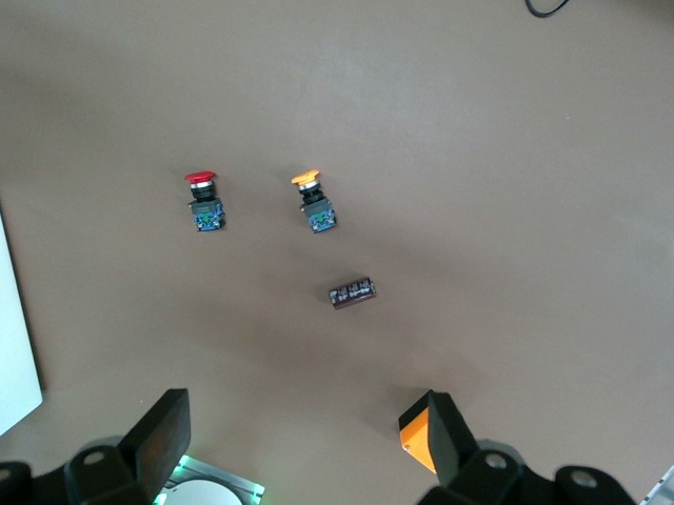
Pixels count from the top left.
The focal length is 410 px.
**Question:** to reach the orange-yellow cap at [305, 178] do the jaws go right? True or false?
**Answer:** false

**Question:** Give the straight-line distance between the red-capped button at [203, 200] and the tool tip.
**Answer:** 441 millimeters

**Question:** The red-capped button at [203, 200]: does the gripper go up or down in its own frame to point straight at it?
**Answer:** up

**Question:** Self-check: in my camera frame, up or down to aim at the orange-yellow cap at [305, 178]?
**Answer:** up

